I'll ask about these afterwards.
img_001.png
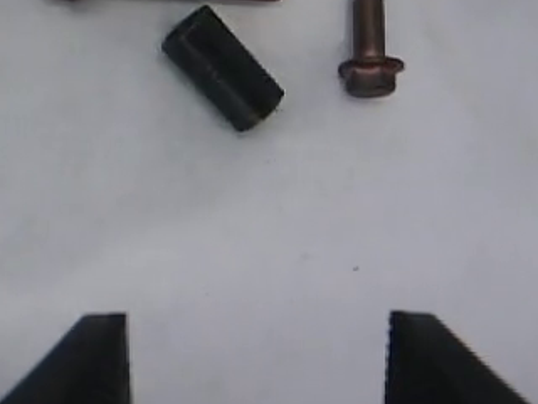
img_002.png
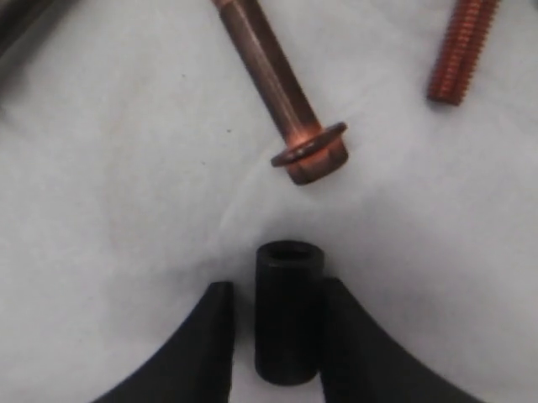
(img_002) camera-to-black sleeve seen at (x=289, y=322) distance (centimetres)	10.1
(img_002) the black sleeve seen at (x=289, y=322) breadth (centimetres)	1.7
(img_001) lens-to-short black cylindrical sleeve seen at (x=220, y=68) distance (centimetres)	22.4
